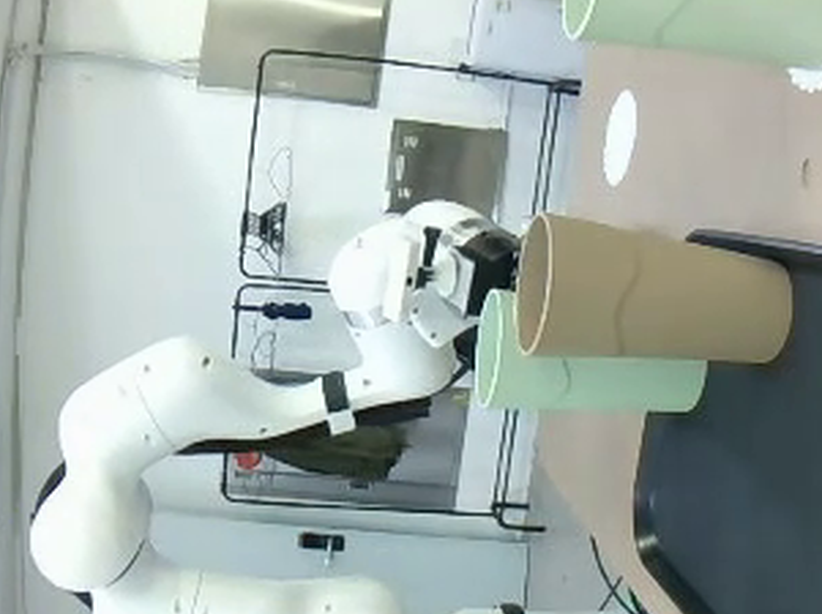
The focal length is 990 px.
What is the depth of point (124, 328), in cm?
425.6
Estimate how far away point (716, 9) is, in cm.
49.9
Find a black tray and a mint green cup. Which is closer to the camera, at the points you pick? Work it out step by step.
Black tray: pixel (763, 489), depth ~ 60.1 cm
Mint green cup: pixel (514, 380), depth ~ 67.5 cm
Compare the depths: 60.1 < 67.5
Answer: black tray
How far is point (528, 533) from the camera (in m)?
4.541
